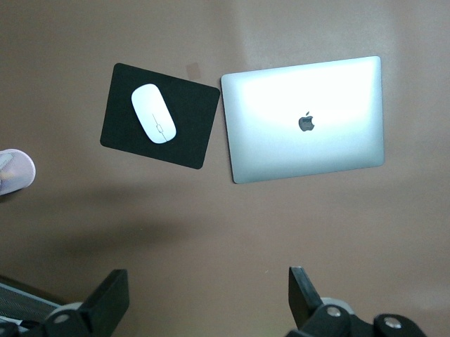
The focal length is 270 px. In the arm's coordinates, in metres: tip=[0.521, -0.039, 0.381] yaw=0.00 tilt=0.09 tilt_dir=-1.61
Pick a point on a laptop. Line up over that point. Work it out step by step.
Laptop: at (306, 119)
Spot straight below the gripper: (222, 168)
Gap right in the picture ≈ 0.164 m
Gap up in the picture ≈ 0.093 m
Picture right, in the arm's axes = (cos(yaw), sin(yaw)) = (cos(0.00), sin(0.00)) = (1.000, 0.000)
Picture up, in the arm's axes = (-sin(yaw), cos(yaw)) = (0.000, 1.000)
Move = gap right · picture right + gap up · picture up = 0.164 · (1.000, 0.000) + 0.093 · (0.000, 1.000) = (0.164, 0.093) m
Goal = tip + move = (0.521, -0.039) + (0.164, 0.093) = (0.685, 0.054) m
Length of the move = √(0.164² + 0.093²) = 0.189 m
Lined up before moving (within 0.02 m)? 0.189 ≥ 0.02, so no
